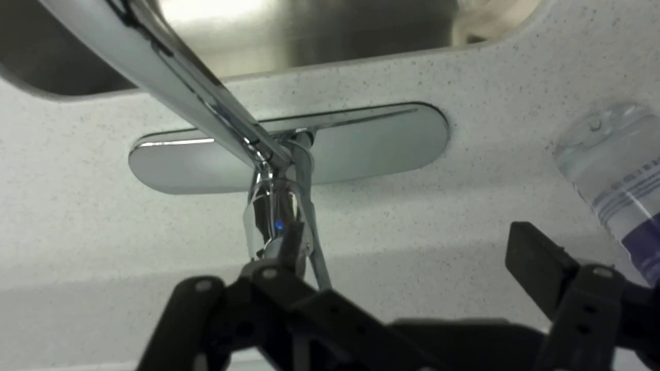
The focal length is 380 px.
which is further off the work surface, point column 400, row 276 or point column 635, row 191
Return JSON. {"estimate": "point column 635, row 191"}
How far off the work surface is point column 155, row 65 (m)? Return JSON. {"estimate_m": 0.123}
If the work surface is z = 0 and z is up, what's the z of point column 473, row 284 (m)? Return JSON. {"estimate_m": 0.051}
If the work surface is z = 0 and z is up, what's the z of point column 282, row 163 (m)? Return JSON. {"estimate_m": 0.050}
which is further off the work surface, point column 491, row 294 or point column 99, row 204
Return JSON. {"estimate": "point column 491, row 294"}
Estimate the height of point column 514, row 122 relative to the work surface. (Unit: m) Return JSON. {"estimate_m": 0.000}
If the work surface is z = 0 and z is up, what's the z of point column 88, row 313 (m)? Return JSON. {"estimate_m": 0.047}
